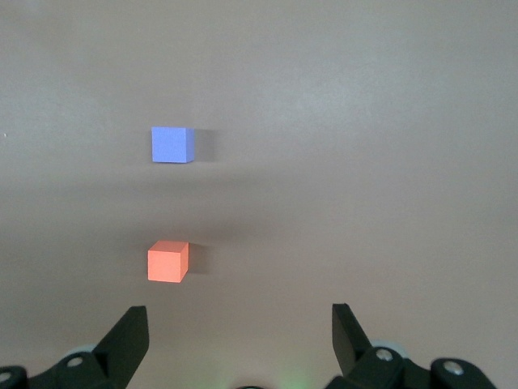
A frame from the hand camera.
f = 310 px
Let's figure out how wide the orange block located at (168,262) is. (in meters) 0.082 meters.
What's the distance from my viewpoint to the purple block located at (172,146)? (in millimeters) 537 millimeters.
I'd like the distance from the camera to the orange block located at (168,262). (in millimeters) 581 millimeters.
